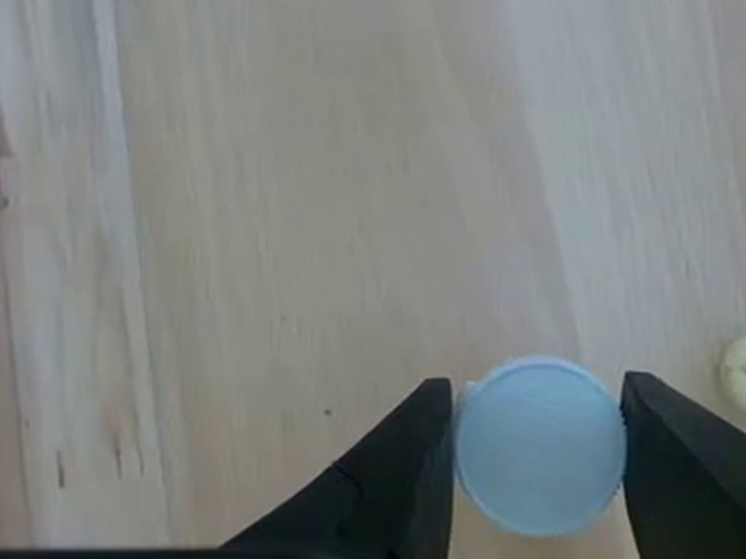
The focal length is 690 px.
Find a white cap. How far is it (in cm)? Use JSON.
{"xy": [543, 424], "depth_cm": 10.7}
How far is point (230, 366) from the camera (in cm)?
17.3
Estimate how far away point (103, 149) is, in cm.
33.5
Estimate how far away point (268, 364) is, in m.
0.17
